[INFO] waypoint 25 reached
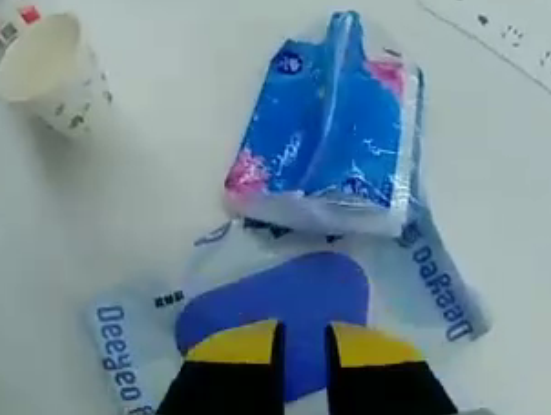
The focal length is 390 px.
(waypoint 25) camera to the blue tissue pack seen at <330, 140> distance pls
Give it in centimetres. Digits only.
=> 19.9
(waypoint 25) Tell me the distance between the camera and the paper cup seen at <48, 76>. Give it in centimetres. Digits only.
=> 19.8
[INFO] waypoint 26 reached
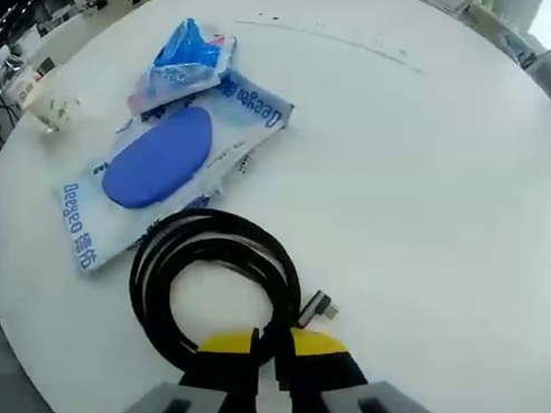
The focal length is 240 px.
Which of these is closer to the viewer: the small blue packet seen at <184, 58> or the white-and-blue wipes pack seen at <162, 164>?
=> white-and-blue wipes pack
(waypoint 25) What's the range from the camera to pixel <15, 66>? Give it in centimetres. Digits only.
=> 19.9
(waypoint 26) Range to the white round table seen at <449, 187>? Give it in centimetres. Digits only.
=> 16.9
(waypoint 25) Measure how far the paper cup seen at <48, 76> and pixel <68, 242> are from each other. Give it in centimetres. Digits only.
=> 11.2
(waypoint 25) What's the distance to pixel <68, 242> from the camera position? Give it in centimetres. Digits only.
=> 24.1
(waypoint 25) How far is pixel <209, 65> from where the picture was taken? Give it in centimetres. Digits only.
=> 27.6
